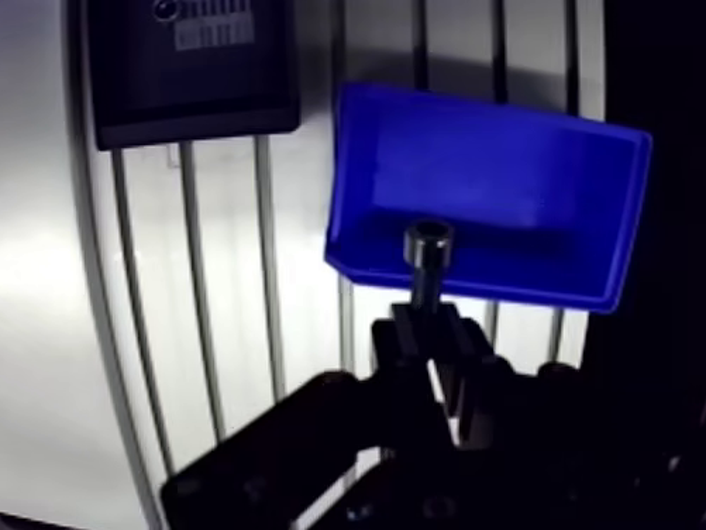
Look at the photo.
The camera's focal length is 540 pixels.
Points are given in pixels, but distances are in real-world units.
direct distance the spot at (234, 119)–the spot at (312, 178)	2.5 inches
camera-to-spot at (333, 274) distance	14.0 inches
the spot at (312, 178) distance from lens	13.2 inches
